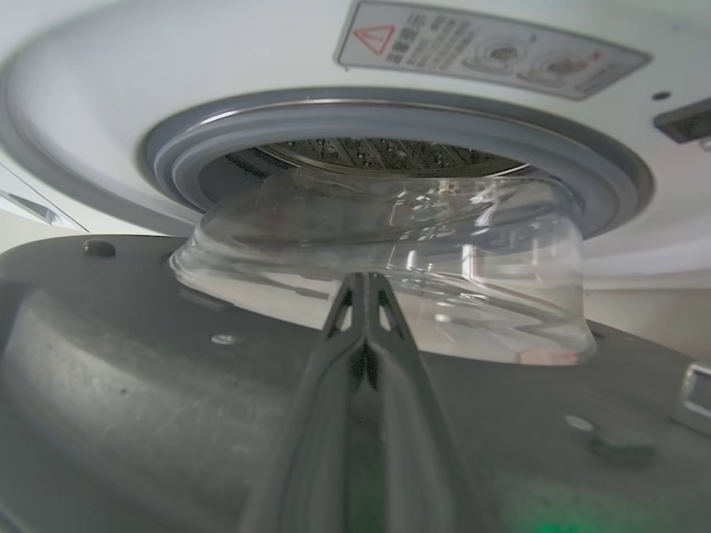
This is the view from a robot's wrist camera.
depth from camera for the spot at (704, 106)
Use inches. approx. 4.7 inches
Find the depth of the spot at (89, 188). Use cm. approx. 27.4 centimeters
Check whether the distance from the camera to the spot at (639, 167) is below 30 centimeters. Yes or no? yes
